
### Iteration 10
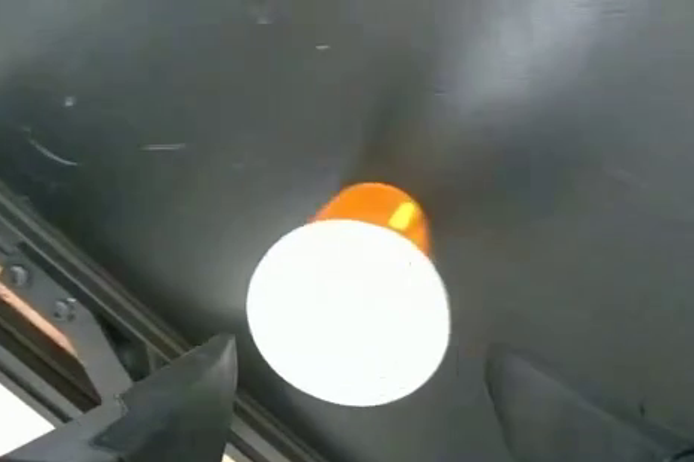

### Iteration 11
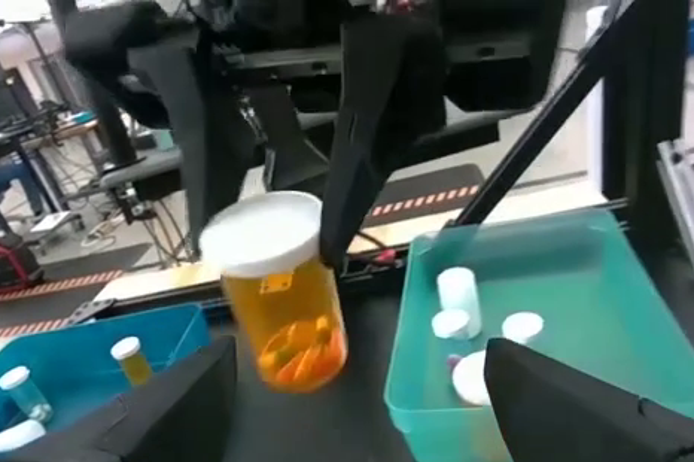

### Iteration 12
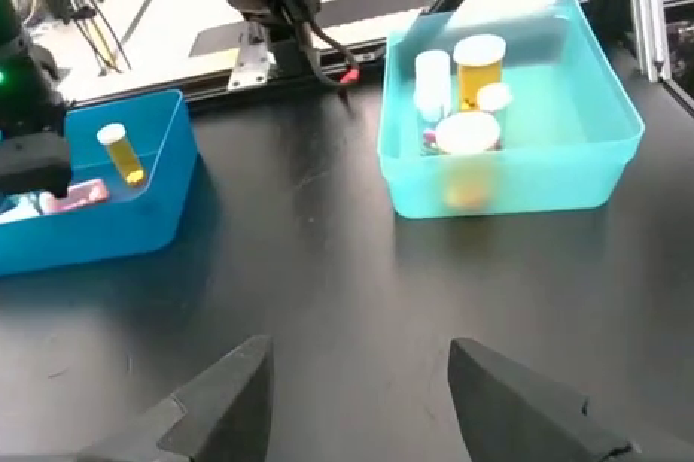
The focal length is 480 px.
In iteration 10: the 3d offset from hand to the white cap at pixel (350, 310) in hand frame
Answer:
0.1 inches to the left; 0.3 inches up; 0.4 inches forward
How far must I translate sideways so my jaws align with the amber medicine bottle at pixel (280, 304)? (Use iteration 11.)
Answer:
0.9 inches to the left
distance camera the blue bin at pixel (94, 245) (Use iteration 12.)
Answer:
Roughly 17.3 inches
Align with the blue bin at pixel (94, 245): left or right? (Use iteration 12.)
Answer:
Left
